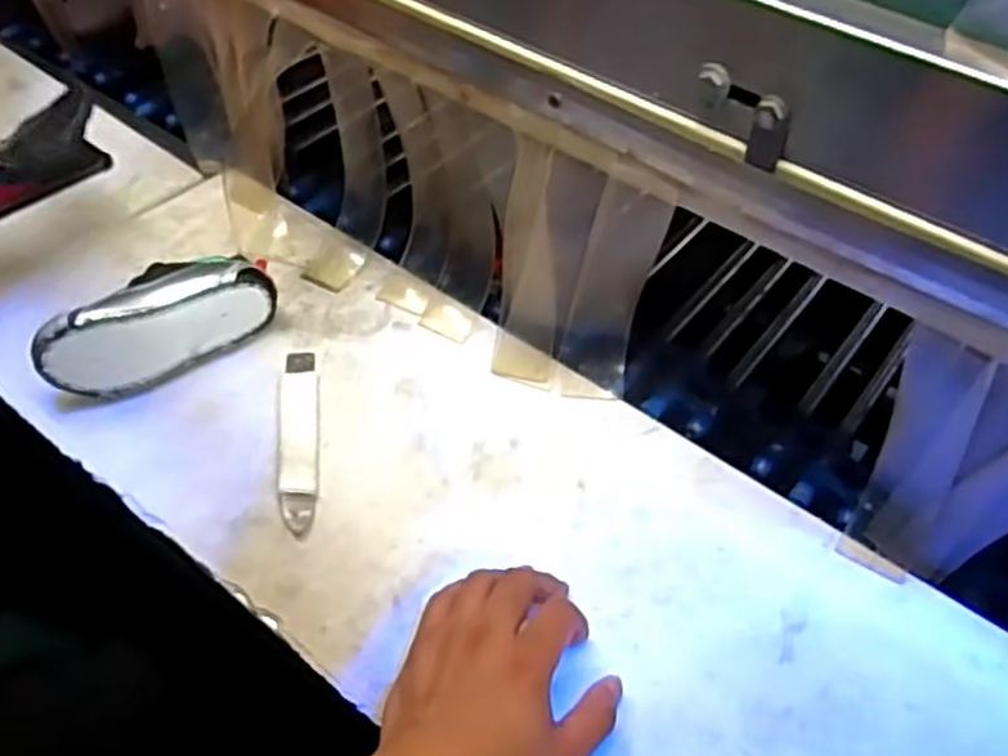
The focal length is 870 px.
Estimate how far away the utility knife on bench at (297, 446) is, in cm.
63.9
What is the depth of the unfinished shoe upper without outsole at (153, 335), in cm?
67.2
